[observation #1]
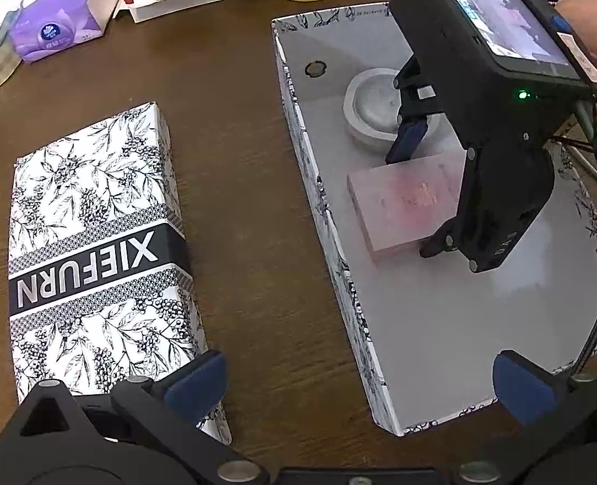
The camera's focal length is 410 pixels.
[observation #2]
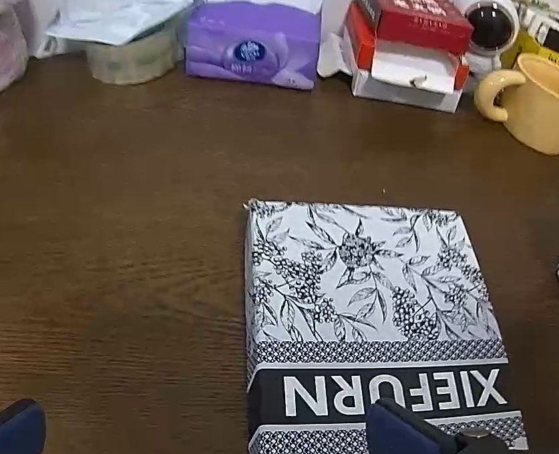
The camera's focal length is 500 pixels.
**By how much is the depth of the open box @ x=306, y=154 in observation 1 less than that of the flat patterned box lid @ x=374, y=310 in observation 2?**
2.0 inches

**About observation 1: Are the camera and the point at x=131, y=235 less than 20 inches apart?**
yes

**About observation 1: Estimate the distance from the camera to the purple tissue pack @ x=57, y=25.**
15.1 inches

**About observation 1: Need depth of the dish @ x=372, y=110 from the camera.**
12.0 inches

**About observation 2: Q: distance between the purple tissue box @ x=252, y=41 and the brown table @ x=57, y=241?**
10.0 inches

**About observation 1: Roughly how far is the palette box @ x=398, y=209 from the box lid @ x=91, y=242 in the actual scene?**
8.8 inches

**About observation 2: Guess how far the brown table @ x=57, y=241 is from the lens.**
13.1 inches

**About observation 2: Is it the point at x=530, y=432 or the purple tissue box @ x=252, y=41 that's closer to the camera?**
the point at x=530, y=432

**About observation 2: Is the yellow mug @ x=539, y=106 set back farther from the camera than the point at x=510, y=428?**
yes

